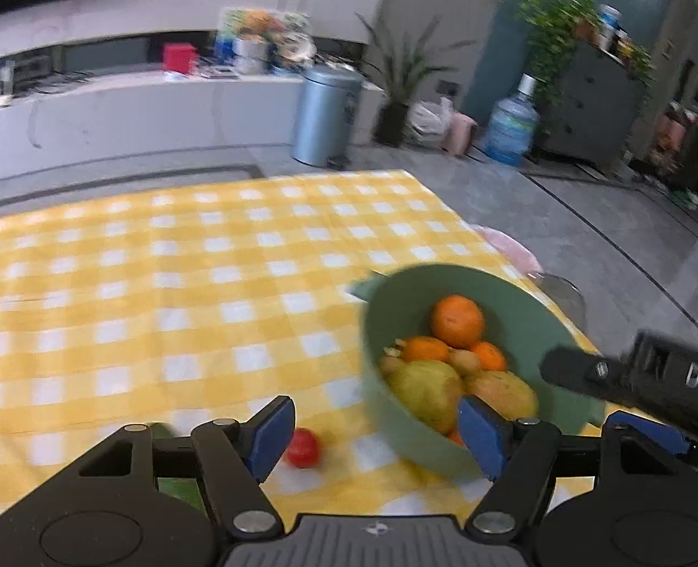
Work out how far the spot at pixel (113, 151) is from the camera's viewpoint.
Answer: 137.7 cm
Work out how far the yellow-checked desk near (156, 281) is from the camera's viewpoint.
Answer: 37.7 cm
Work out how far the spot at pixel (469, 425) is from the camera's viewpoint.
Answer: 12.0 cm
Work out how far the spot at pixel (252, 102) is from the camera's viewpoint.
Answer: 153.6 cm
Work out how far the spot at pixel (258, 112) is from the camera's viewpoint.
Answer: 157.5 cm
